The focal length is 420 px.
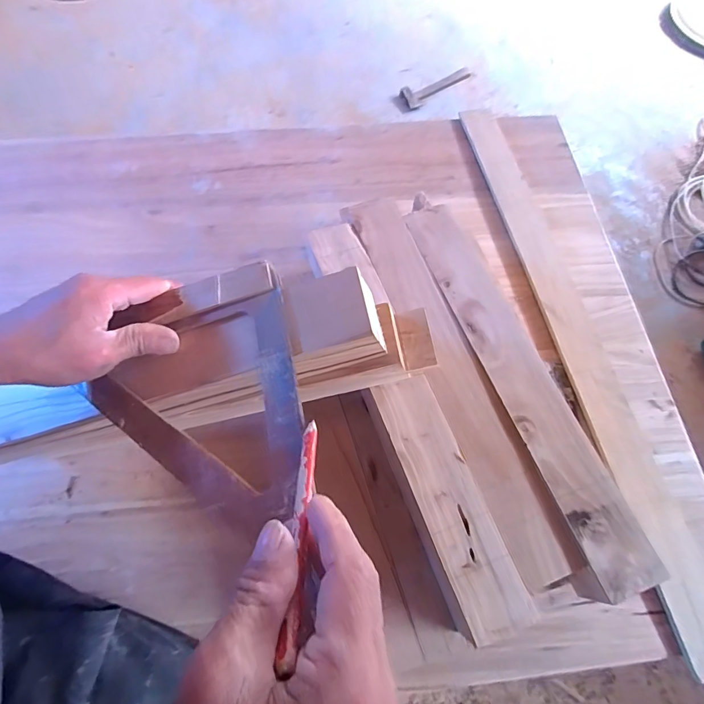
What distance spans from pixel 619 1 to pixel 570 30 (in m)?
0.341

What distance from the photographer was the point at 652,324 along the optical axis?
1162 mm

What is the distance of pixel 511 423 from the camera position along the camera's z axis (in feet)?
1.320

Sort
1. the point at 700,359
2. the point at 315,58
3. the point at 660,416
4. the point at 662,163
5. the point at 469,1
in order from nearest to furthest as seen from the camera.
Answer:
the point at 660,416 → the point at 700,359 → the point at 662,163 → the point at 315,58 → the point at 469,1

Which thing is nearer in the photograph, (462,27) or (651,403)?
(651,403)

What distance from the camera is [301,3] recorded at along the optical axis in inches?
65.29

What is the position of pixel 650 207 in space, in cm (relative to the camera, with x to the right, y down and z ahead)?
(92.7, -45.1, 130.5)

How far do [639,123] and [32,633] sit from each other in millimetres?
1994

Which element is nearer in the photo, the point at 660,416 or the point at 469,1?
the point at 660,416

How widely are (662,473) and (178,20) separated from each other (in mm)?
2125

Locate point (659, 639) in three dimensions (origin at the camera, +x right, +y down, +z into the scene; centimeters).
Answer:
(31.9, 29.9, 43.6)

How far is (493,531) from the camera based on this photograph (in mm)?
367

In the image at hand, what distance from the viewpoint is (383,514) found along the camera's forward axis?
1.390ft

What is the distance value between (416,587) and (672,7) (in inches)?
97.24

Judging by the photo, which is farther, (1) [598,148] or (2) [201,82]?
(2) [201,82]

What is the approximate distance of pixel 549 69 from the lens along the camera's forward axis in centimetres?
152.7

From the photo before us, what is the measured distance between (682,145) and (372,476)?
1728 millimetres

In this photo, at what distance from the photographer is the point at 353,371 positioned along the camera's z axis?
0.365 m

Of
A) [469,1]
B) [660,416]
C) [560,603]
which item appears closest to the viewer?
[560,603]

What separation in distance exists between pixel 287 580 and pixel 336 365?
0.641 ft

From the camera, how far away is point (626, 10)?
1732 millimetres

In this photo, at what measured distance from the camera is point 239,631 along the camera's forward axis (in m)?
0.169

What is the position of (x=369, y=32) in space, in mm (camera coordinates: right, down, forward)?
(66, -1214, 1593)
